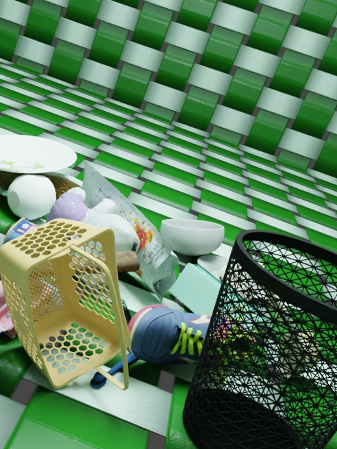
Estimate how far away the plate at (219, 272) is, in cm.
128.7
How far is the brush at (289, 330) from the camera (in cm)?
92.5
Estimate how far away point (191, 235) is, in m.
1.311
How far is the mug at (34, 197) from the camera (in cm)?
124.6
